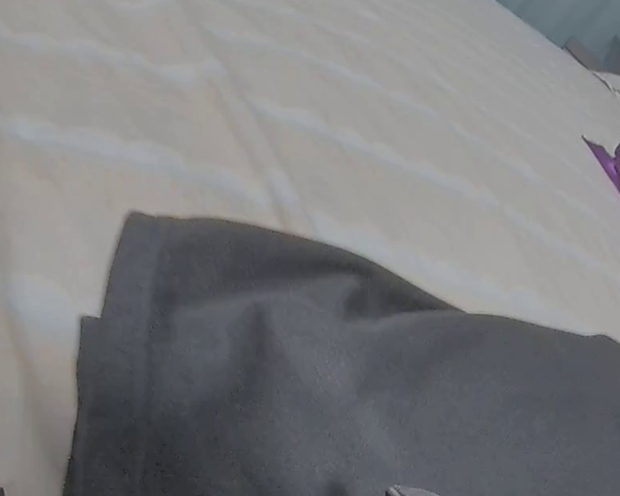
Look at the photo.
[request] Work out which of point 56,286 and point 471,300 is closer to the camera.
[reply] Point 56,286
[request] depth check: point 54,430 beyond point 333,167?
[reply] No
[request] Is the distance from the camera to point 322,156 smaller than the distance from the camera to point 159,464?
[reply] No
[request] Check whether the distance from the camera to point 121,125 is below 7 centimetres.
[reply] No
